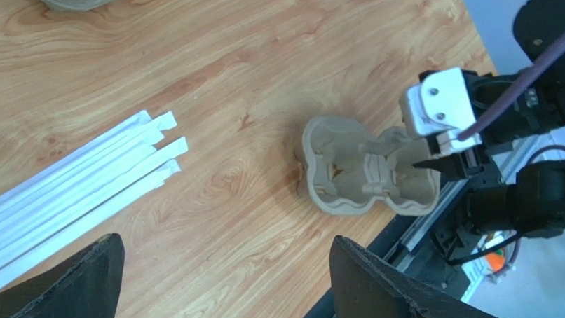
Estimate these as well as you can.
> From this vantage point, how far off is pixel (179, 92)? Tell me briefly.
Its depth is about 17.4 in.
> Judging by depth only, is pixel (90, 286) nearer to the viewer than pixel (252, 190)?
Yes.
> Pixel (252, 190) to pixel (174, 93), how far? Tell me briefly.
Straight line: 4.9 in.
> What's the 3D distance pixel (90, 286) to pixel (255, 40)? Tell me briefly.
I'd say 17.2 in.
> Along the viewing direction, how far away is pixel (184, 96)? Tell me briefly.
The depth is 17.4 in.
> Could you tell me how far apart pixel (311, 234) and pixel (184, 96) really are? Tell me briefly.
Around 8.0 in, point to point.
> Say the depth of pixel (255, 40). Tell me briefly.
It's about 20.2 in away.
